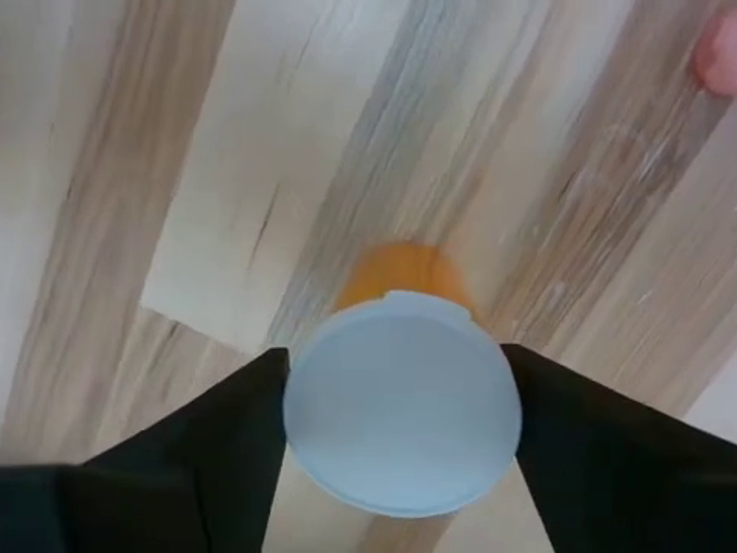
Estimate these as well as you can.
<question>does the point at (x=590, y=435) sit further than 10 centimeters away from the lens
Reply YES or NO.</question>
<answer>NO</answer>
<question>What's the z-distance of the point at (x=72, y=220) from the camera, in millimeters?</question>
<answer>153 millimeters.</answer>
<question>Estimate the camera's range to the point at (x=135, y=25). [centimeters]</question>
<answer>Somewhere near 13.5 centimeters.</answer>
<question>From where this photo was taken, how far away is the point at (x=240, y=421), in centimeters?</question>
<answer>7.2 centimeters or so.</answer>
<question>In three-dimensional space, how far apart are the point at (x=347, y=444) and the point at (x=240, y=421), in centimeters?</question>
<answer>2.4 centimeters</answer>
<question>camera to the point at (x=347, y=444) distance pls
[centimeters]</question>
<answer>Looks like 8.8 centimeters.</answer>
